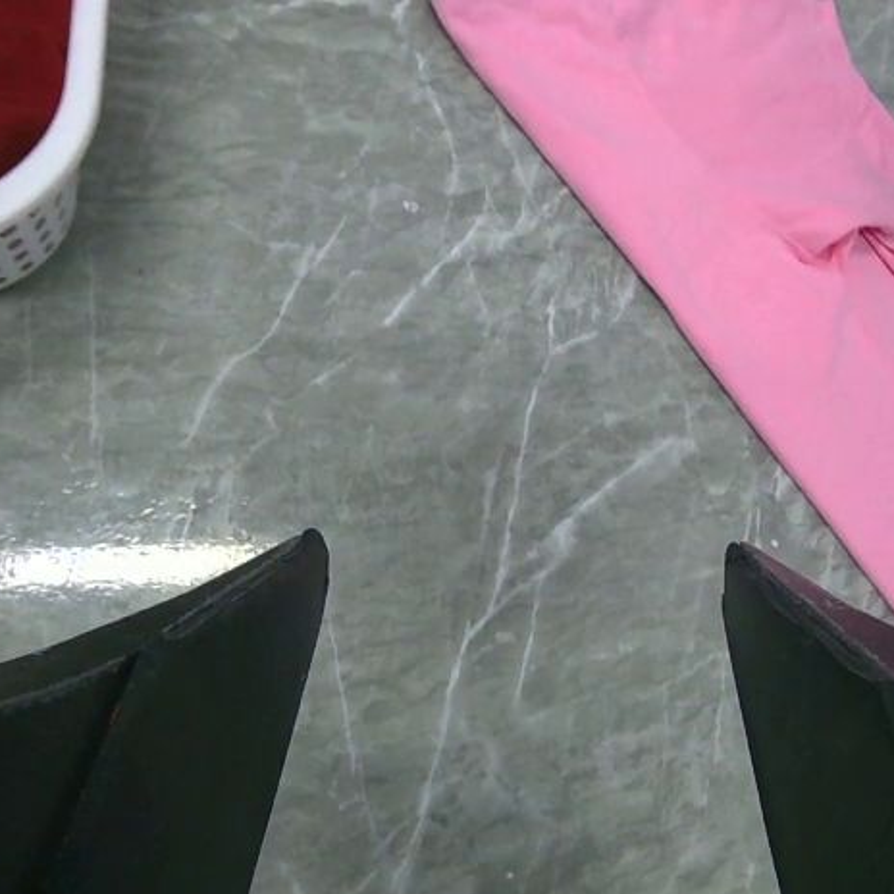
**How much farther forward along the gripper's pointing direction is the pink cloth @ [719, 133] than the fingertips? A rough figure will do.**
36 centimeters forward.

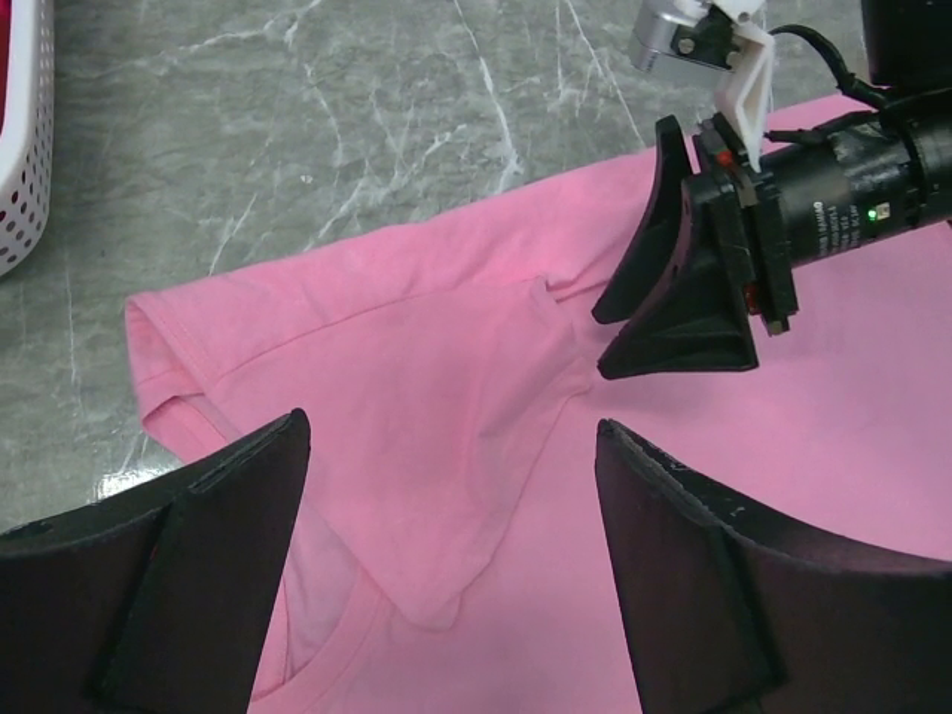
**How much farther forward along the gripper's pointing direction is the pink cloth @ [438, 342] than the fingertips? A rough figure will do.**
16 centimeters forward.

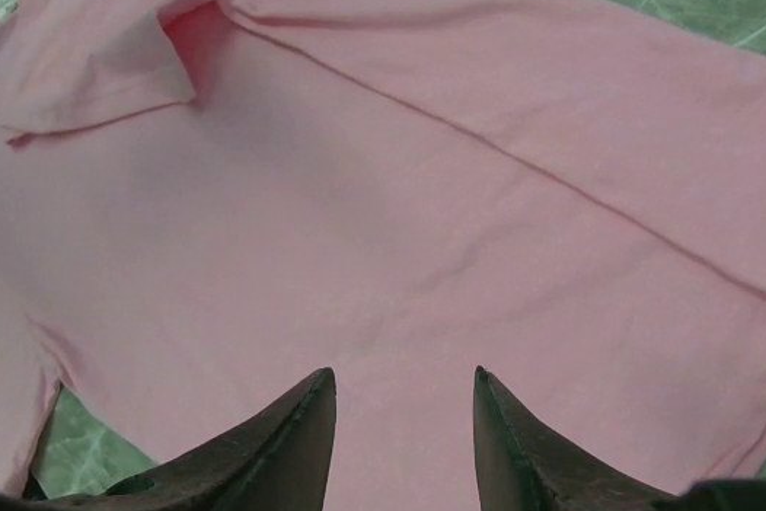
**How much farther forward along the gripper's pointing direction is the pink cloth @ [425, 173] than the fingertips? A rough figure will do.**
19 centimeters forward.

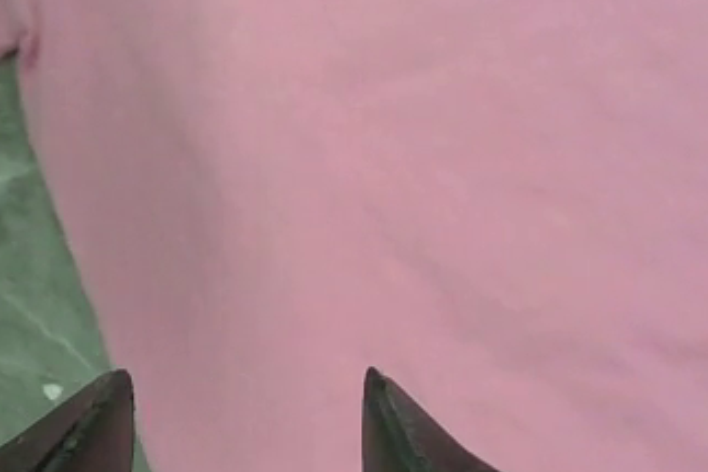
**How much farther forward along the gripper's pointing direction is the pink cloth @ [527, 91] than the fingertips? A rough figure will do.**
17 centimeters forward.

